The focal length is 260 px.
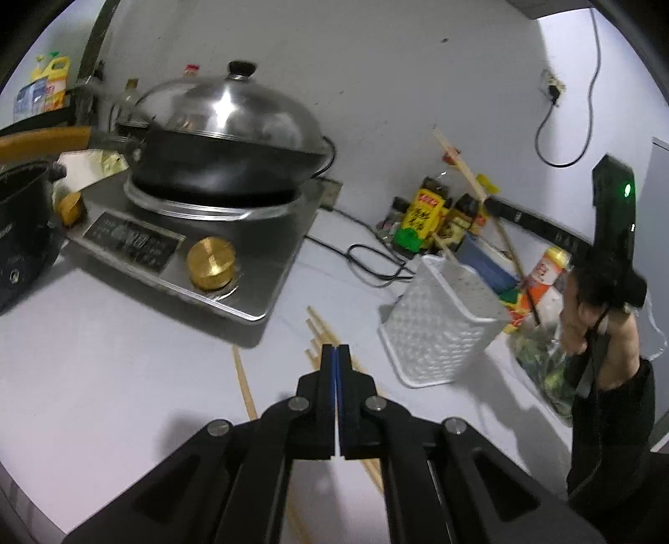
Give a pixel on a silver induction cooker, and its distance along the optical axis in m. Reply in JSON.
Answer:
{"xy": [200, 251], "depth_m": 0.182}

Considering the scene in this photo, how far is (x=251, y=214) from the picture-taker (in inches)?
10.77

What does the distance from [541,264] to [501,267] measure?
0.101 meters

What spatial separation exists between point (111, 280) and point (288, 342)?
0.235 meters

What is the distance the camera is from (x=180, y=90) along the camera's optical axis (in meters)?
0.180

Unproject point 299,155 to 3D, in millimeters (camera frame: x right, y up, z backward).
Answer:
(-34, 138, -248)

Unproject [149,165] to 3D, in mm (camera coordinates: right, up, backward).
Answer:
(-180, 119, -187)

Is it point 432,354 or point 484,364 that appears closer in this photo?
point 432,354

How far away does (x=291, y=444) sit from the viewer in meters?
0.064

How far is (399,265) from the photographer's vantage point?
0.500 meters

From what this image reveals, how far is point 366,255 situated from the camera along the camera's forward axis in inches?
19.38

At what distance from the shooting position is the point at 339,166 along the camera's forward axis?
565mm

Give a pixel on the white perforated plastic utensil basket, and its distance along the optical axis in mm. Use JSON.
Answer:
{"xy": [439, 327], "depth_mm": 231}

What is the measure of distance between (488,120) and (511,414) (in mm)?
636

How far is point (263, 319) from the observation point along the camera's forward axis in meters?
0.200

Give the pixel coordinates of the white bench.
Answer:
[104,377]

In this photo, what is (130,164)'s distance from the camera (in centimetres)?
19.3

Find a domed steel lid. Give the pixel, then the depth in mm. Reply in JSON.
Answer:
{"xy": [225, 126], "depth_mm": 203}

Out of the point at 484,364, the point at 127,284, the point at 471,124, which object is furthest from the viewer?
the point at 471,124

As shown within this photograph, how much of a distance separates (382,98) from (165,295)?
571mm
